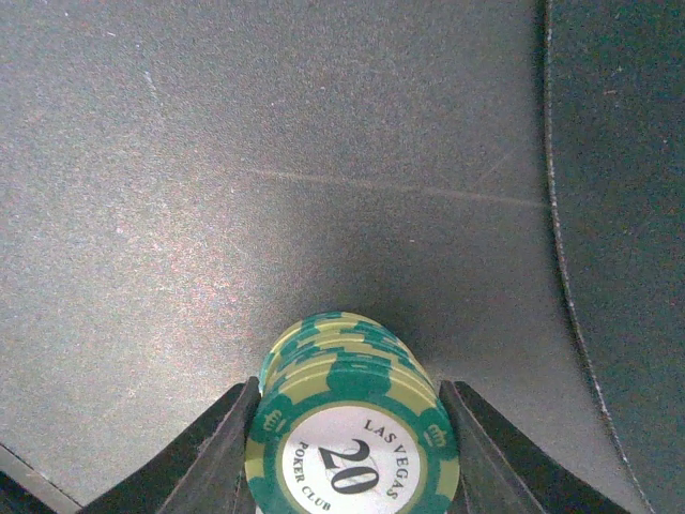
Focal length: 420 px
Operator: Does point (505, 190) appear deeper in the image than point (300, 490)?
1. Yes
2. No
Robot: 1
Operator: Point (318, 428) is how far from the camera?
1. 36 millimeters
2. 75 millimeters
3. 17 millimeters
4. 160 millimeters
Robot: 2
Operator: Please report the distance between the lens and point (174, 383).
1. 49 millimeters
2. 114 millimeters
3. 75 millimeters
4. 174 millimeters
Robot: 2
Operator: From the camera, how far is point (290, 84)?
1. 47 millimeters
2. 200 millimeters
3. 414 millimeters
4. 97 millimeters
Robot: 4
